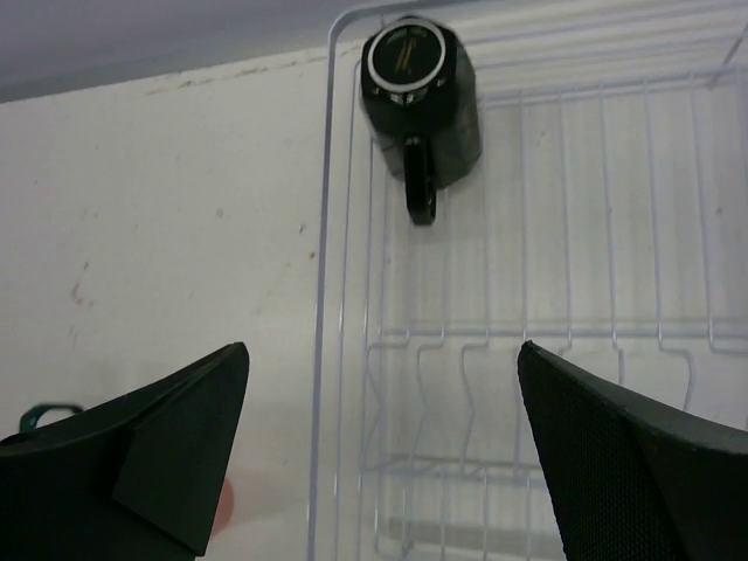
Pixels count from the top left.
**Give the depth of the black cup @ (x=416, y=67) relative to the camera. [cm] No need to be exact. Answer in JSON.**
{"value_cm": 27}

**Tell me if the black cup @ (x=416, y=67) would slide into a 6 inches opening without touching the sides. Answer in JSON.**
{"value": true}

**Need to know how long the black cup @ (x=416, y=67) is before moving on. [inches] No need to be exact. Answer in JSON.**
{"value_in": 5}

